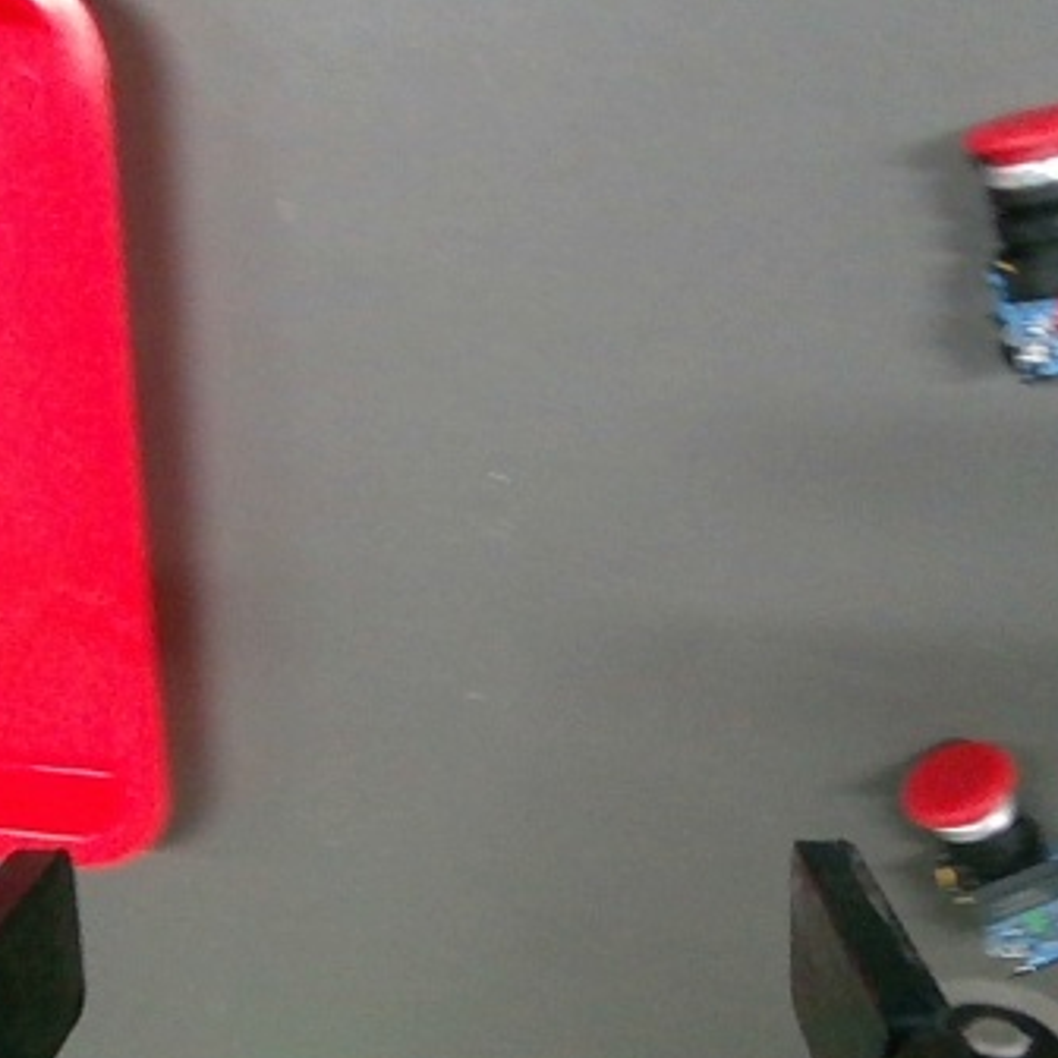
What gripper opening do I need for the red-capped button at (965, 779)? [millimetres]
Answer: Around 36 millimeters across.
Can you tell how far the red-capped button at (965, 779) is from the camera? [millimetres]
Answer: Maybe 418 millimeters.
